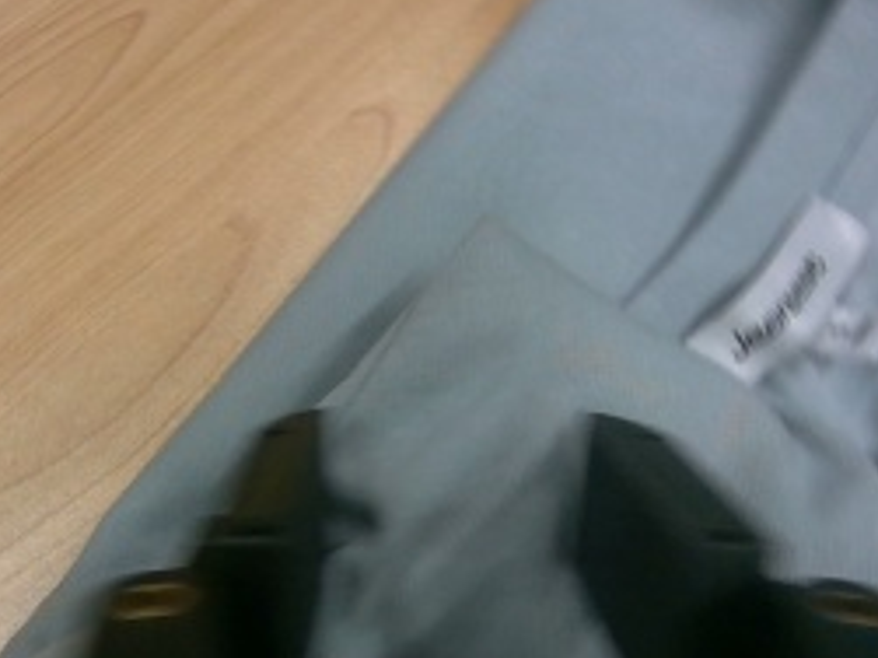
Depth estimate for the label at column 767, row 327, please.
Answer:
0.14 metres
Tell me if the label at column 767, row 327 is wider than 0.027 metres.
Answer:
No
